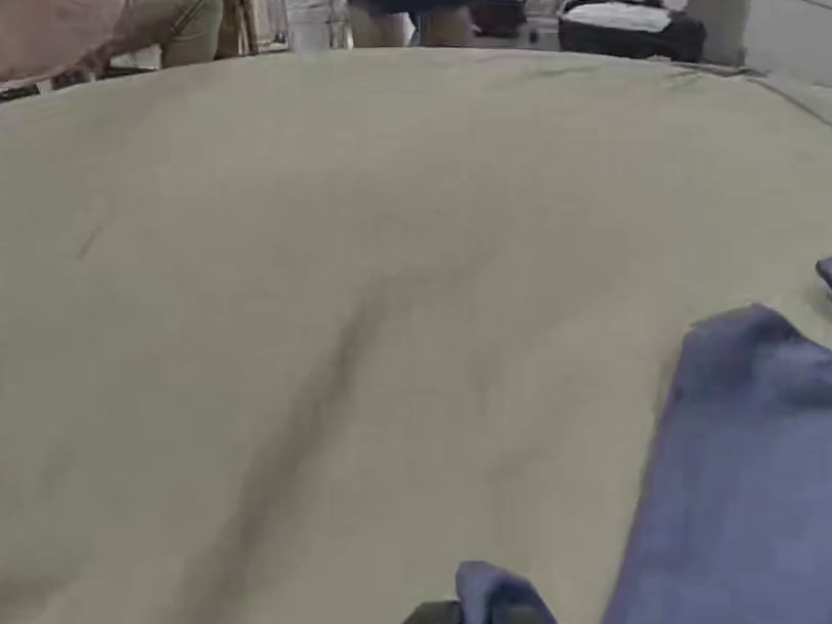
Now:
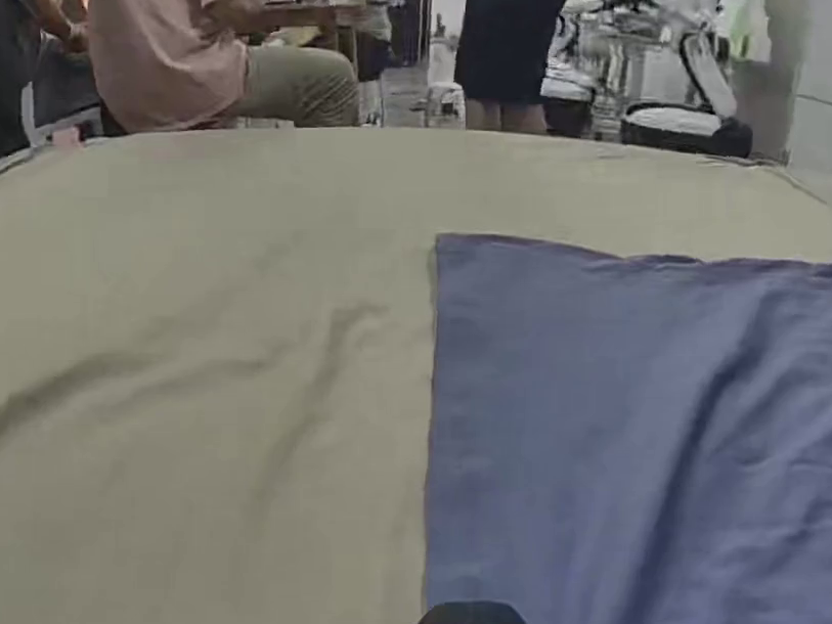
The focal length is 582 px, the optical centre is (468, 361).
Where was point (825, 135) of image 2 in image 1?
[786, 31]
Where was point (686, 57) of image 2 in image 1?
out of view
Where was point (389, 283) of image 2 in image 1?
[66, 487]
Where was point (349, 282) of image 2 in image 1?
[2, 486]
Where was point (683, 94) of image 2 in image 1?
out of view
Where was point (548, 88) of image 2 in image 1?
out of view
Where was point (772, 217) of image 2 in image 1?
[795, 166]
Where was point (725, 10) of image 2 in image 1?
out of view
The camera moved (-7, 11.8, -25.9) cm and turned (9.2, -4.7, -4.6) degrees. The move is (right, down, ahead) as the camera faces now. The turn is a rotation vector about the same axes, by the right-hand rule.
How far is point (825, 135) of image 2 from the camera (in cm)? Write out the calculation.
Match in image 1: (786, 31)
Lens distortion: too large to triangulate
Depth by eye ≈ 273.0 cm
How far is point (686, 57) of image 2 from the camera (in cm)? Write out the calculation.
Match in image 1: out of view, so can't triangulate
Depth by eye ≈ 269.3 cm
